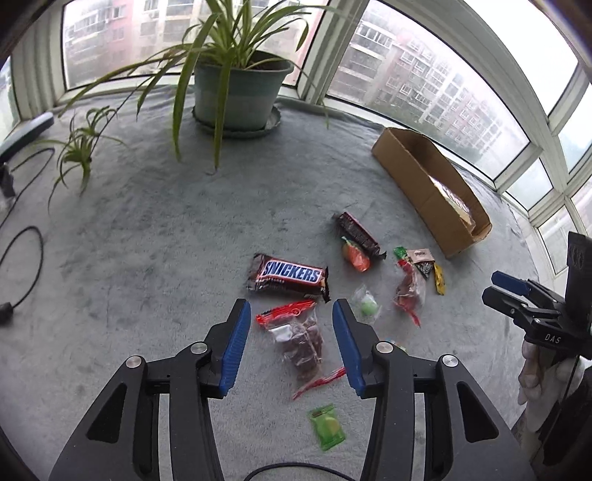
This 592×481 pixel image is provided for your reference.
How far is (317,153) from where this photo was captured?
33.7 cm

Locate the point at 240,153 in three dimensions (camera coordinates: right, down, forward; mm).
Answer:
(-70, -126, 289)

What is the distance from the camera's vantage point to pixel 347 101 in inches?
17.79

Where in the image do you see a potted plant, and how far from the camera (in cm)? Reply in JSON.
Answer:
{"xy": [236, 88], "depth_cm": 22.8}

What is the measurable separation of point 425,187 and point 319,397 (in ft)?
1.07

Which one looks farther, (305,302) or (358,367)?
(305,302)

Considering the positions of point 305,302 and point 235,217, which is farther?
point 235,217

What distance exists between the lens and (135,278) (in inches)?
6.83

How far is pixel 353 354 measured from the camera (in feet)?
0.25

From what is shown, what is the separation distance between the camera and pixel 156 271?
184 millimetres

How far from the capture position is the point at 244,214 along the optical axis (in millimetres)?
242

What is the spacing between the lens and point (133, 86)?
12.16 inches

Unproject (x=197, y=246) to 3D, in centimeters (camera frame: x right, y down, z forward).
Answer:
(-9.1, 0.0, 20.8)

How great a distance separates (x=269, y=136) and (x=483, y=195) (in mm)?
708

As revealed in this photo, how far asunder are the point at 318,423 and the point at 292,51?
589 millimetres

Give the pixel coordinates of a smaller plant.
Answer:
(79, 147)

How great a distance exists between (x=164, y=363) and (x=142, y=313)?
0.12 m

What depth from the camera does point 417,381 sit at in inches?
2.39

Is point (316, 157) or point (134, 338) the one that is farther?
point (316, 157)
